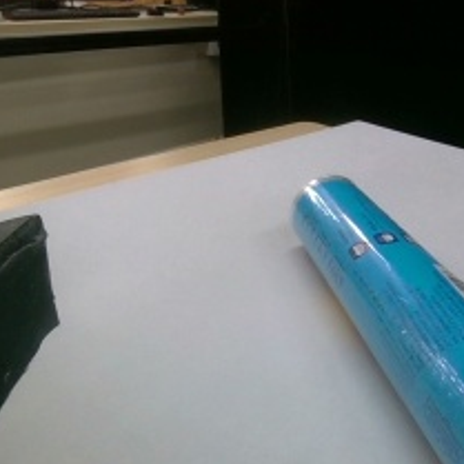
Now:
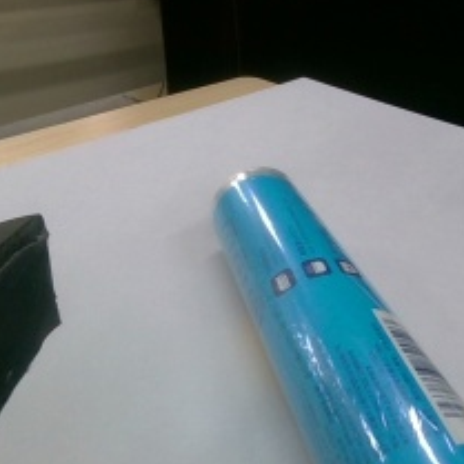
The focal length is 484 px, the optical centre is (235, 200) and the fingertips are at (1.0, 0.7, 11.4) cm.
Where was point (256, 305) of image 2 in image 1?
[335, 272]
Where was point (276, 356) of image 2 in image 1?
[355, 304]
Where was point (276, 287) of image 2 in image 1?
[353, 253]
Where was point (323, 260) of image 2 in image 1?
[390, 233]
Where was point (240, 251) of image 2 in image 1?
[320, 234]
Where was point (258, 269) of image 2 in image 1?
[337, 245]
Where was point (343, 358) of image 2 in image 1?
[412, 293]
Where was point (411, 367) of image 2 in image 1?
out of view
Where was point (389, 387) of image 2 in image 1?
[449, 309]
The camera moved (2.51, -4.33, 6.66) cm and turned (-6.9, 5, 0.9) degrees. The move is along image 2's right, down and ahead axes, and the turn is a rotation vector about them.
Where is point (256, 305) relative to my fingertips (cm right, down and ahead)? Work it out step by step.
Same point in image 1: (335, 272)
Lens distortion: small
With the camera's turn undone = (335, 272) rotated by (6.9, -5, -0.9) degrees = (291, 211)
Shift in y = 211 − 305 = -94 px
Pixels from centre = 211 − 200 = 11 px
Depth = (focal length × move down − pixels from centre × move ahead) / shift = (484 × (-4.33) − 11 × 6.66) / (-94) = (-2095.72 − 73.26) / (-94) = -2168.98 / (-94) = 23.1 cm
Right of the camera = (x − centre x) × depth / focal length = (256 − 235) × 23.1 / 484 = 1.0 cm
Down from the camera = (y − centre y) × depth / focal length = (305 − 200) × 23.1 / 484 = 5.0 cm
From the fingertips = (right, down, depth) − fingertips = (1.0, 5.0, 23.1) − (1.0, 0.7, 11.4) = (0.0, 4.3, 11.7) cm
If I closed now, would that point be between the fingertips? no
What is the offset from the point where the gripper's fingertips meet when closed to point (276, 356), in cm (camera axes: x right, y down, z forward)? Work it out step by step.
Same point in image 1: (355, 304)
Lens distortion: small
With the camera's turn undone = (355, 304) rotated by (6.9, -5, -0.9) degrees = (310, 241)
Shift in y = 241 − 356 = -115 px
Pixels from centre = 241 − 200 = 41 px
Depth = (focal length × move down − pixels from centre × move ahead) / shift = (484 × (-4.33) − 41 × 6.66) / (-115) = (-2095.72 − 273.06) / (-115) = -2368.78 / (-115) = 20.6 cm
Right of the camera = (x − centre x) × depth / focal length = (276 − 235) × 20.6 / 484 = 1.7 cm
Down from the camera = (y − centre y) × depth / focal length = (356 − 200) × 20.6 / 484 = 6.6 cm
From the fingertips = (right, down, depth) − fingertips = (1.7, 6.6, 20.6) − (1.0, 0.7, 11.4) = (0.7, 5.9, 9.2) cm
If I closed now, would that point be between the fingertips? no
